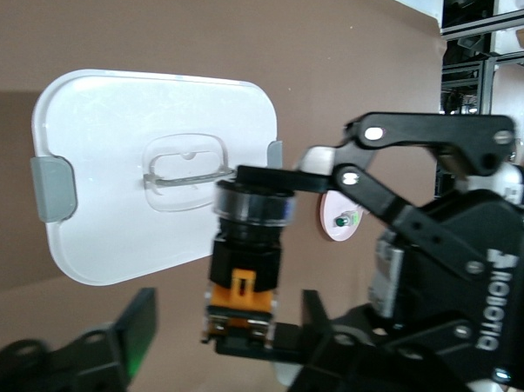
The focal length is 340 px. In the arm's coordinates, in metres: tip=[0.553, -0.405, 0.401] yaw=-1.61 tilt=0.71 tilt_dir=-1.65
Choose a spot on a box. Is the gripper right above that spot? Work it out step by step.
Box: at (115, 174)
Spot straight below the gripper: (227, 314)
Gap right in the image ≈ 0.037 m, after correcting for the viewing angle (in raw pixels, the point is left of the landing spot)
Gap up in the image ≈ 0.055 m
Image right, in the arm's axes = (cos(yaw), sin(yaw)) = (cos(-1.61), sin(-1.61)) = (-0.039, -0.999)
Image up, in the arm's axes = (-sin(yaw), cos(yaw)) = (0.999, -0.039)
Move = gap right · image right + gap up · image up = 0.037 · (-0.039, -0.999) + 0.055 · (0.999, -0.039) = (0.054, -0.039) m
Goal = tip + move = (0.553, -0.405) + (0.054, -0.039) = (0.607, -0.444) m
Length of the move = √(0.054² + (-0.039)²) = 0.067 m
Lined up (within 0.02 m)? 0.067 ≥ 0.02, so no
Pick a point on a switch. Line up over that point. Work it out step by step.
Switch: at (244, 270)
Spot straight below the gripper: (227, 314)
Gap right in the image ≈ 0.000 m
Gap up in the image ≈ 0.026 m
Image right, in the arm's axes = (cos(yaw), sin(yaw)) = (cos(-1.61), sin(-1.61)) = (-0.039, -0.999)
Image up, in the arm's axes = (-sin(yaw), cos(yaw)) = (0.999, -0.039)
Move = gap right · image right + gap up · image up = 0.000 · (-0.039, -0.999) + 0.026 · (0.999, -0.039) = (0.026, -0.001) m
Goal = tip + move = (0.553, -0.405) + (0.026, -0.001) = (0.579, -0.406) m
Length of the move = √(0.026² + (-0.001)²) = 0.026 m
Lined up already (within 0.02 m)? 0.026 ≥ 0.02, so no
